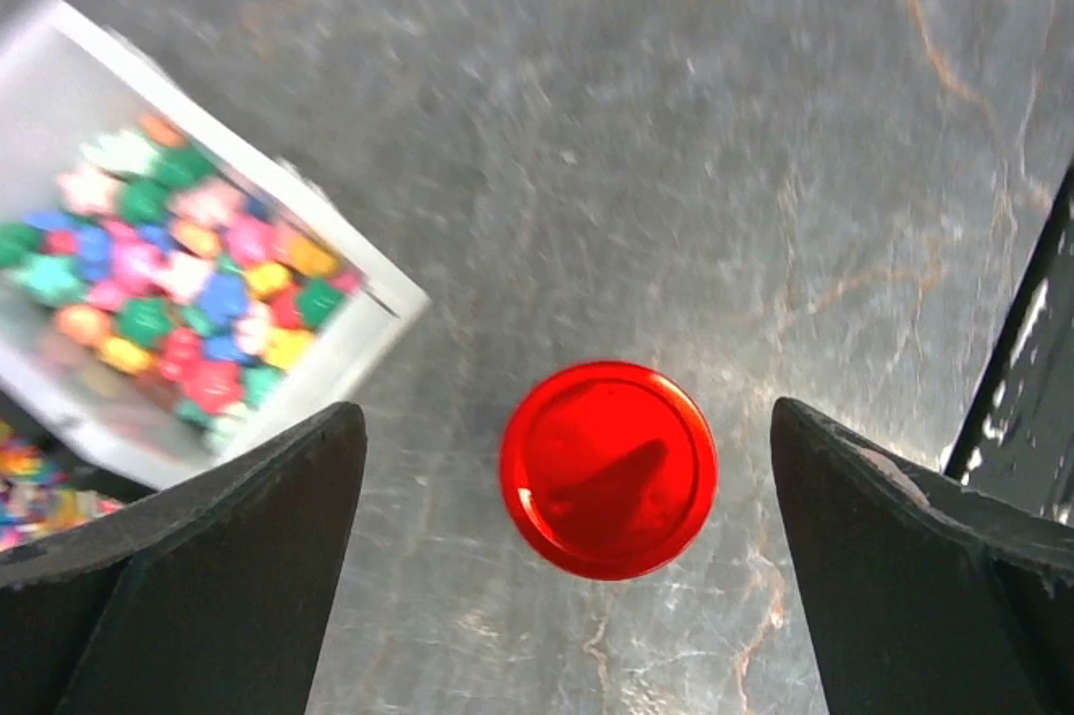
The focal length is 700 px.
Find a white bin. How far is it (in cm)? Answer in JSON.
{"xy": [55, 83], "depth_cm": 28.4}
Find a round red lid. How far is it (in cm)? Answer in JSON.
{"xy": [607, 447], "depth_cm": 19.4}
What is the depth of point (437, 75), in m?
0.35
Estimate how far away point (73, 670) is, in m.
0.06
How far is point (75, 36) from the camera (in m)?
0.27
